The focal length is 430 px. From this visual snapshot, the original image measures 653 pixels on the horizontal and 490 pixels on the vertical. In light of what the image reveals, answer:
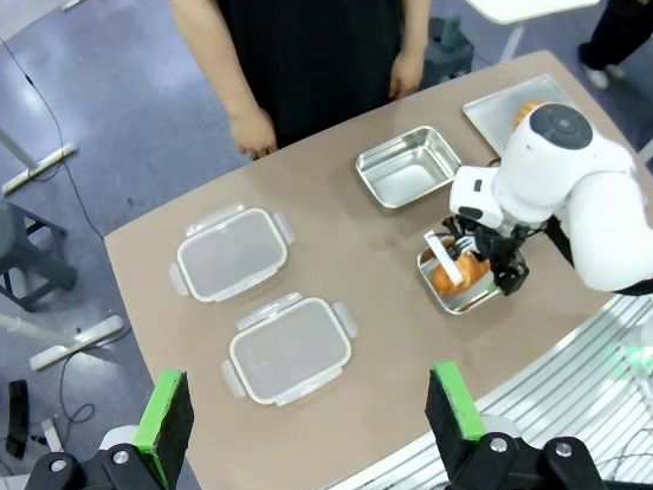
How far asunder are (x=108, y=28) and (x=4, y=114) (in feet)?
2.790

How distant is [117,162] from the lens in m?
1.865

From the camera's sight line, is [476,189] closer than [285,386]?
Yes

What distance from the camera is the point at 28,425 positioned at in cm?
143.4

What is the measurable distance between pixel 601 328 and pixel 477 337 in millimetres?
408

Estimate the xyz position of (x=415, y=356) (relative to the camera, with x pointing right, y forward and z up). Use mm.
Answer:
(153, 703, -189)

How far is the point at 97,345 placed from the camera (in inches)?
62.14

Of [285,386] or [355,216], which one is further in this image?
[355,216]

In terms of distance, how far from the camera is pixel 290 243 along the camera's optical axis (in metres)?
0.774

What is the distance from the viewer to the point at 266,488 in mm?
620

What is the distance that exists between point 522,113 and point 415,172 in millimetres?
301

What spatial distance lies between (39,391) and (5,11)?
2992mm

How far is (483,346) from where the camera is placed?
707 mm

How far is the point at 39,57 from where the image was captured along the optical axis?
85.85 inches

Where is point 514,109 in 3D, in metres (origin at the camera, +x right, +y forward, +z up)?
(0.436, 0.901, 0.316)

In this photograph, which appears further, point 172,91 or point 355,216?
point 172,91

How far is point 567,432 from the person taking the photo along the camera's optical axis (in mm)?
767

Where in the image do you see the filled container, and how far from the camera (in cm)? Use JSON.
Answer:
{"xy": [452, 300], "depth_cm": 73.6}
